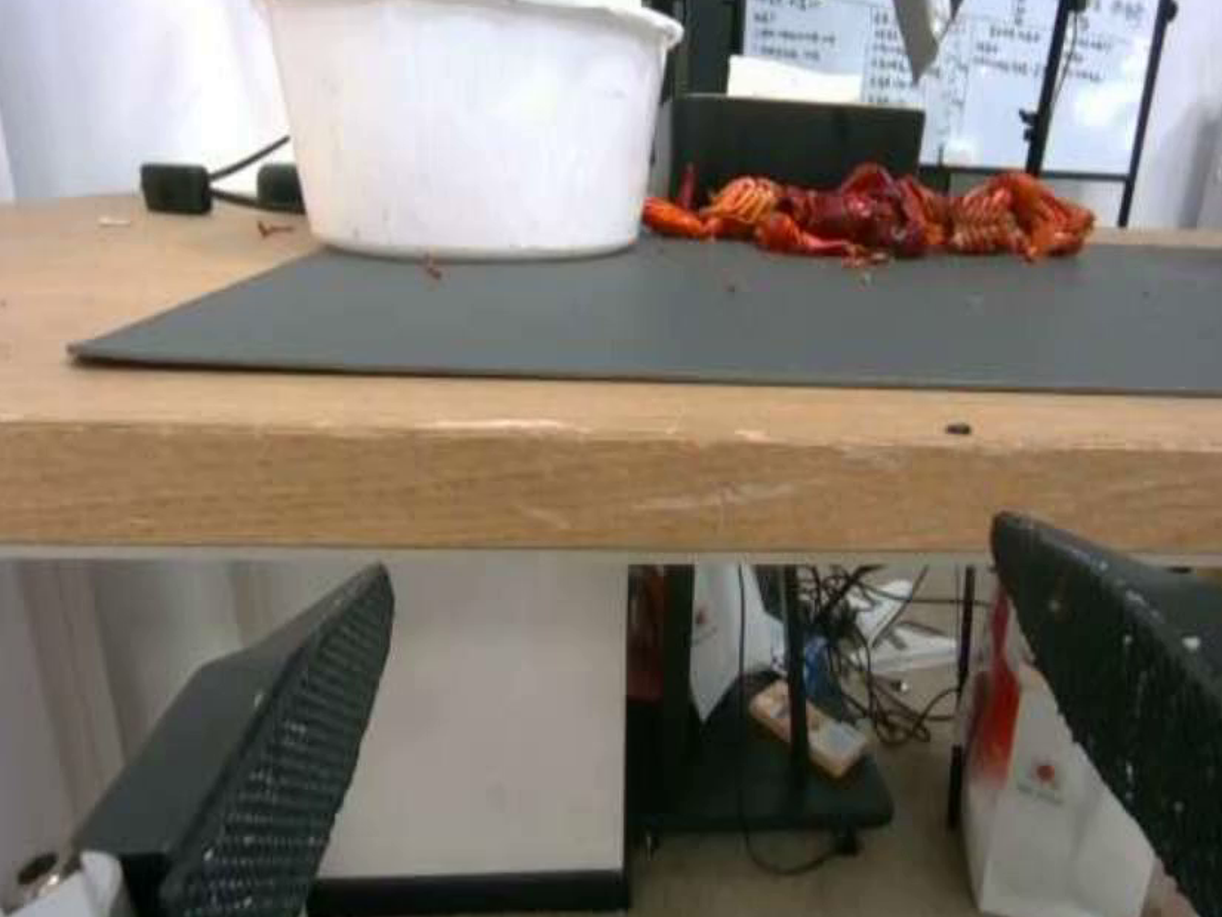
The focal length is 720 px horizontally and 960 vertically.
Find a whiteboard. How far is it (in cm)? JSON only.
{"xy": [818, 14], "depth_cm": 227.1}
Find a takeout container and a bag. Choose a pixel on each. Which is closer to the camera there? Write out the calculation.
Takeout container: at (473, 120), depth ≈ 32.2 cm
Bag: at (1059, 861), depth ≈ 101.1 cm
Depths: 32.2 < 101.1
Answer: takeout container
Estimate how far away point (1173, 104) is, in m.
2.57
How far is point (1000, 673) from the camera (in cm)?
102.5
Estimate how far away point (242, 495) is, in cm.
15.6
